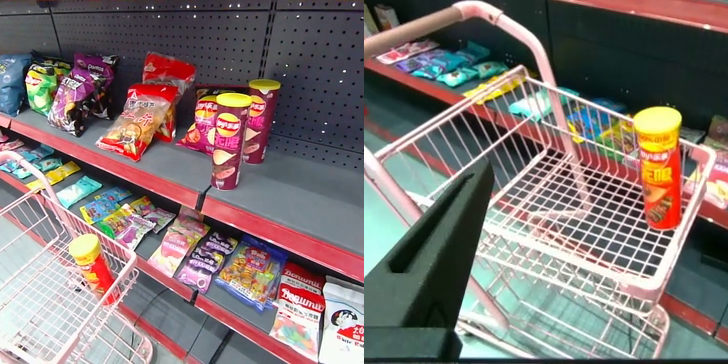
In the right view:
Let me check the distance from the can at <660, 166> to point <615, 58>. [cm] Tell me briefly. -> The estimated distance from point <615, 58> to the can at <660, 166> is 64.6 cm.
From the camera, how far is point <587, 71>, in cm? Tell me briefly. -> From where the picture was taken, point <587, 71> is about 110.2 cm away.
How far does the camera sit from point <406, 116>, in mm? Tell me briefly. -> The range from the camera to point <406, 116> is 2013 mm.
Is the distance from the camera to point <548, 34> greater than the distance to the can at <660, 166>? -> Yep.
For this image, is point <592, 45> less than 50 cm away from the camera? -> Nope.
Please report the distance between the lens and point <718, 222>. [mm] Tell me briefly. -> Relative to the camera, point <718, 222> sits at a depth of 709 mm.
